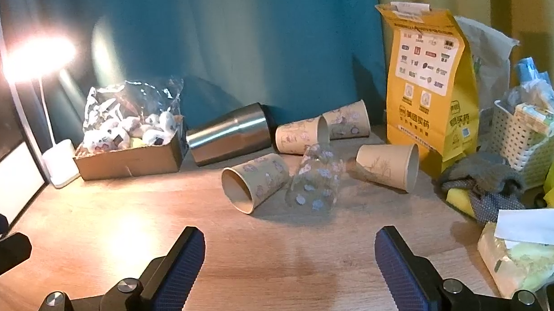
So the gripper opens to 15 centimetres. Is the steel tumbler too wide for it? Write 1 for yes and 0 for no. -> 0
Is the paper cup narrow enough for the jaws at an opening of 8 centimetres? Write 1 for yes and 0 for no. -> 1
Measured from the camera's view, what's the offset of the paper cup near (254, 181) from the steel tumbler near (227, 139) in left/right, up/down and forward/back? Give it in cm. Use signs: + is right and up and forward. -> [6.7, -6.3, -12.9]
